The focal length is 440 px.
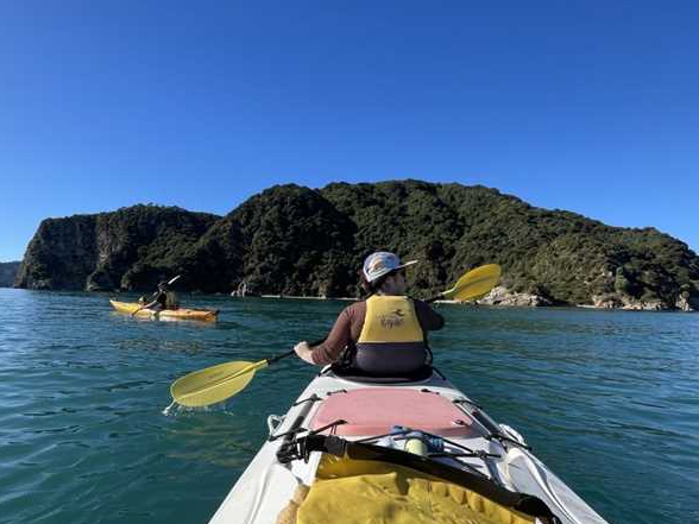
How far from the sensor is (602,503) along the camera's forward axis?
419cm

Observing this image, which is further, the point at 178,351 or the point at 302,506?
the point at 178,351

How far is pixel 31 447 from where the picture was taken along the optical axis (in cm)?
472

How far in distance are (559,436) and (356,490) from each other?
17.0 feet

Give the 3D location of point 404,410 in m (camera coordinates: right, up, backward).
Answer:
(0.46, -1.31, -3.74)

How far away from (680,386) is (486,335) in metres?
10.9

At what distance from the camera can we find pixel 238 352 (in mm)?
12952

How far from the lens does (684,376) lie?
466 inches

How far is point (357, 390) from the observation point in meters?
4.34

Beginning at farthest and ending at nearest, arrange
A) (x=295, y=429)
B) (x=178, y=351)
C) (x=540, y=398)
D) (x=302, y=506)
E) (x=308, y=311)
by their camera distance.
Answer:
(x=308, y=311), (x=178, y=351), (x=540, y=398), (x=295, y=429), (x=302, y=506)

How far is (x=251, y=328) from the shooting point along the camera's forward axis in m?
20.6

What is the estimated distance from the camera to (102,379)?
829 cm

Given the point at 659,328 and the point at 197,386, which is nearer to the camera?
the point at 197,386

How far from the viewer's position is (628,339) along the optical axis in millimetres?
22877

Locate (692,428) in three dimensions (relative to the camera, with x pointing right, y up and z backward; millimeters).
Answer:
(5222, -2611, -6927)

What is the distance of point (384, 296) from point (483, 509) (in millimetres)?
2994

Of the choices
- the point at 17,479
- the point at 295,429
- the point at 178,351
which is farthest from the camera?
the point at 178,351

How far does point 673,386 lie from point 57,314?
28.3 m

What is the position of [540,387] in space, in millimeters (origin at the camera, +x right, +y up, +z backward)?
(3984, -2735, -9394)

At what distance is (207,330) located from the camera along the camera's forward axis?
1790cm

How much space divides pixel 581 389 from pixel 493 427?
6856 millimetres

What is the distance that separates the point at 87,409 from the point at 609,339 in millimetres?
23320

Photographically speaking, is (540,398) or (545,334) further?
(545,334)
